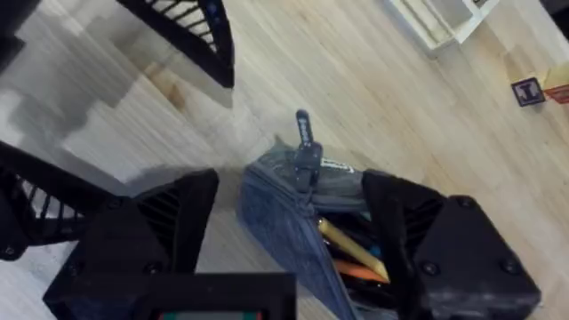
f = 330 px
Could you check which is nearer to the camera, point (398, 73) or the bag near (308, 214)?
The bag near (308, 214), by the look of it.

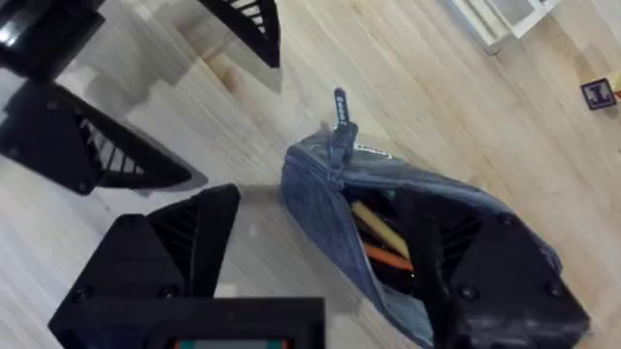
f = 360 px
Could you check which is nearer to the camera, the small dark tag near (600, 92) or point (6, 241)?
Point (6, 241), by the look of it.

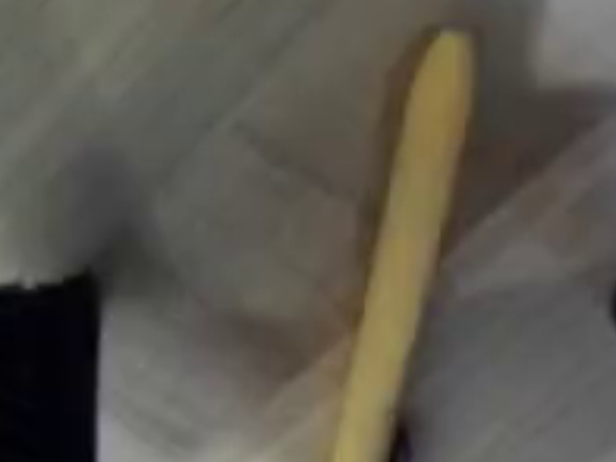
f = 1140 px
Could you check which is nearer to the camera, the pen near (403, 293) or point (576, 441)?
The pen near (403, 293), by the look of it.

